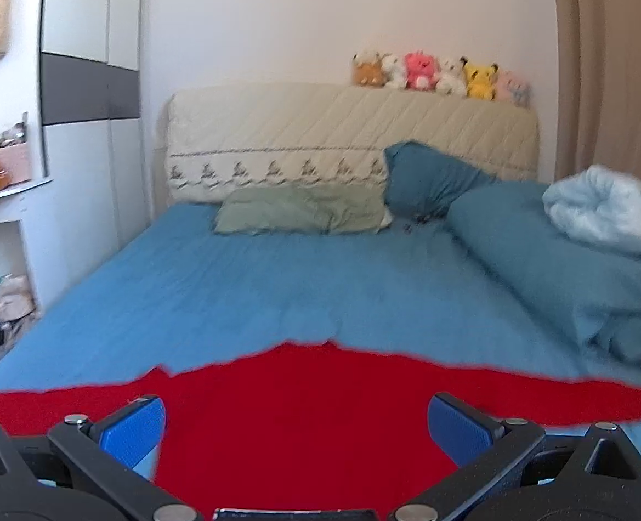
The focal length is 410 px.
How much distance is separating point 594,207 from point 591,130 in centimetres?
68.3

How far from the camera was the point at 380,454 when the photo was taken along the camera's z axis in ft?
1.604

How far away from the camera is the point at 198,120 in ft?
5.961

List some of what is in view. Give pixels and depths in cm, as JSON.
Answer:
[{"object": "folded teal duvet", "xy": [585, 281], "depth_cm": 72.5}, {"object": "pale blanket", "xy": [624, 215], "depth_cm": 71.4}, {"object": "padded headboard", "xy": [350, 139], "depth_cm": 181.7}, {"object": "blue bed sheet", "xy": [245, 298], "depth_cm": 95.6}]

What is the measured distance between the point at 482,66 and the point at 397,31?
0.454 metres

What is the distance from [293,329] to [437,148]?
4.408 ft

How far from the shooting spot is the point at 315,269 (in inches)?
44.95

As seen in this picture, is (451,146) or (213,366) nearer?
(213,366)

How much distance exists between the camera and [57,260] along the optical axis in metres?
1.120

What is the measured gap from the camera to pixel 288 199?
1.546 m

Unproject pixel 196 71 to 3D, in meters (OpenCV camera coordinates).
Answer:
(-0.594, -0.954, 1.810)

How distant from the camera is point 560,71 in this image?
132.9 centimetres

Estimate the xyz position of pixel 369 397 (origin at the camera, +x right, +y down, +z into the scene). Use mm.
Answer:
(77, 210, 601)

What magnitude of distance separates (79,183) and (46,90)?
0.385 meters

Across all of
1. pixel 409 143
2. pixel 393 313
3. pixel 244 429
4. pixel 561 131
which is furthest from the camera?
pixel 409 143

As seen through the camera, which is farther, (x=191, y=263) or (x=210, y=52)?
(x=210, y=52)

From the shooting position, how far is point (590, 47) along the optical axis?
3.647 feet

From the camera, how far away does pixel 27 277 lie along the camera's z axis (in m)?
1.004
